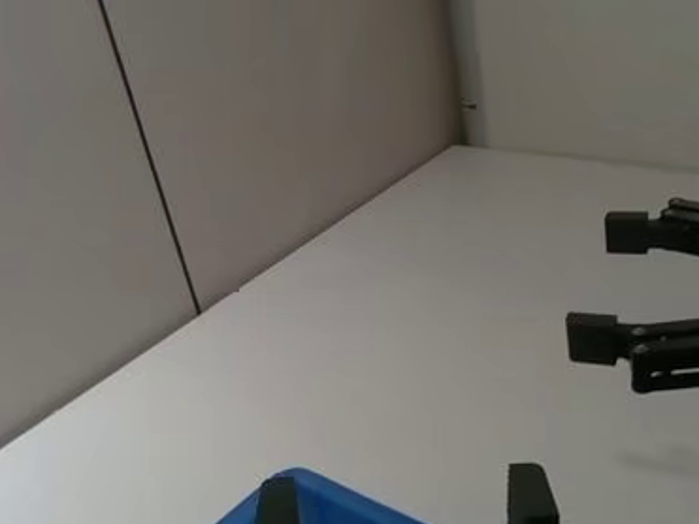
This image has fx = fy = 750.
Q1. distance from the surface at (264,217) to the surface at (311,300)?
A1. roughly 11 centimeters

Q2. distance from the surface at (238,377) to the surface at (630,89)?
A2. roughly 49 centimeters

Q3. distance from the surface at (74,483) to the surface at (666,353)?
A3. roughly 39 centimeters

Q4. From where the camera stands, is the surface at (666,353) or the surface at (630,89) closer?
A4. the surface at (666,353)

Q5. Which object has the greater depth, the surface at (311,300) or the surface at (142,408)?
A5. the surface at (311,300)

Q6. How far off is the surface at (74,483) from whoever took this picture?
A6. roughly 49 centimeters

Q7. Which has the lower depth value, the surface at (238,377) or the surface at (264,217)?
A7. the surface at (238,377)

